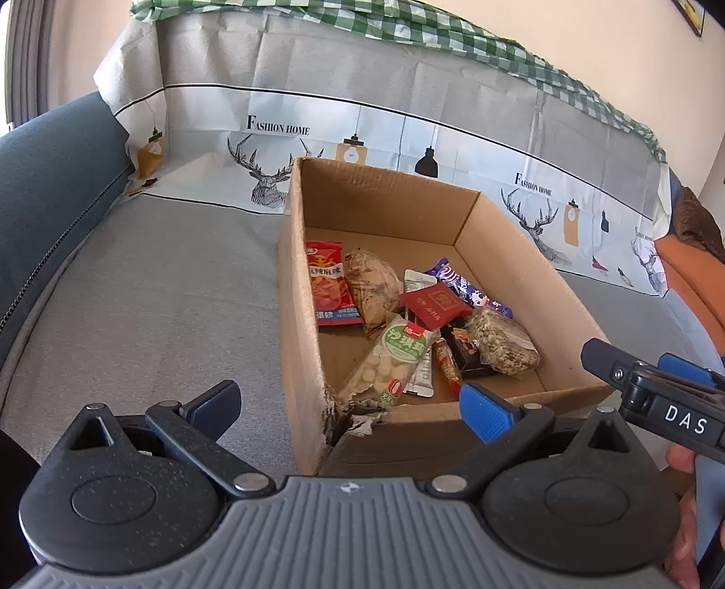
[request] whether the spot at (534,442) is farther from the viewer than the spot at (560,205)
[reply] No
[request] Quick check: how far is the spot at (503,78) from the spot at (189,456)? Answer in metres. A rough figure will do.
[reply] 0.87 metres
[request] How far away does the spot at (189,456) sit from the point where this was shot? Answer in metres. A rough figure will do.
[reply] 0.07 metres
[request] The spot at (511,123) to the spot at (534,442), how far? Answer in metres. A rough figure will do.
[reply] 0.81 metres
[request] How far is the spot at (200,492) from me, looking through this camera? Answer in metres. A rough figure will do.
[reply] 0.05 metres
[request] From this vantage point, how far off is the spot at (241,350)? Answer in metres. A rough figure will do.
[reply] 0.32 metres
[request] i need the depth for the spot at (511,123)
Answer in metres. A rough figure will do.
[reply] 0.65 metres
